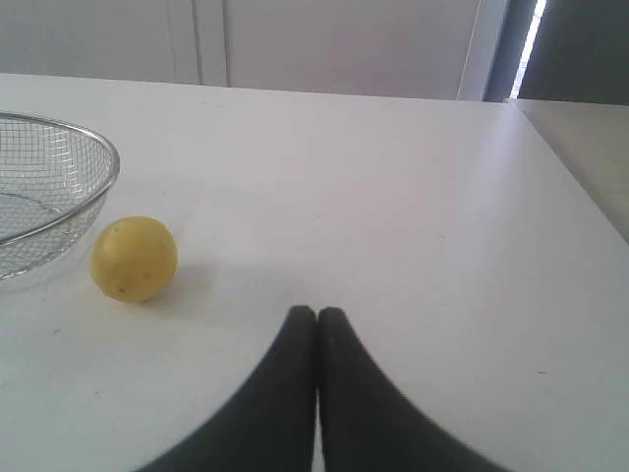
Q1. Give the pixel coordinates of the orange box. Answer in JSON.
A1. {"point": null}

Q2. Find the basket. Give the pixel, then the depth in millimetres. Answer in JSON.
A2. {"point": [99, 192], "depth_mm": 380}

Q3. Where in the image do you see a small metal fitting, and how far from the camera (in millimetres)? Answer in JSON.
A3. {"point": null, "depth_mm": null}

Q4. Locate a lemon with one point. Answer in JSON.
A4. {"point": [134, 258]}

